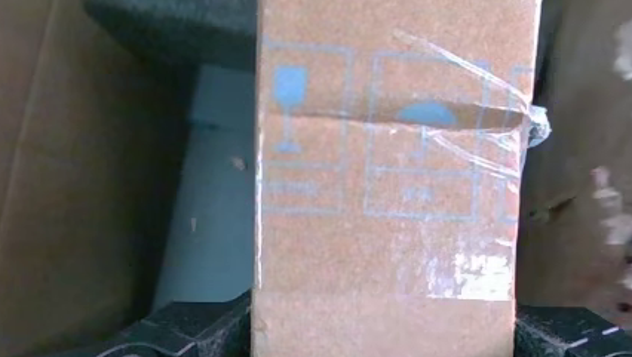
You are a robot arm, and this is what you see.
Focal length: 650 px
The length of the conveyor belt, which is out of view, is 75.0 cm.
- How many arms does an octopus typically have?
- Eight arms
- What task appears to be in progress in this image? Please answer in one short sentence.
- A gripper appears to be handling a cardboard package.
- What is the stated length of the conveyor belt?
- 75.0 cm
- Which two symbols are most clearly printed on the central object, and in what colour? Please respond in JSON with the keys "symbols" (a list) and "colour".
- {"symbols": ["wine glass", "umbrella"], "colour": "blue"}
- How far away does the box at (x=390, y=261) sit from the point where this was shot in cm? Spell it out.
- Twelve centimetres.
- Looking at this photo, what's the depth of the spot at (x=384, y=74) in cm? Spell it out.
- Twelve centimetres.
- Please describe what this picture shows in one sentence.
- A brown cardboard package with blue printed handling symbols and clear tape is seen up close between dark gripper fingers, with brown surfaces on both sides and a blue-grey surface behind it.
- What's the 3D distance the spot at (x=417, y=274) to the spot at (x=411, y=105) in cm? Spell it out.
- Three centimetres.
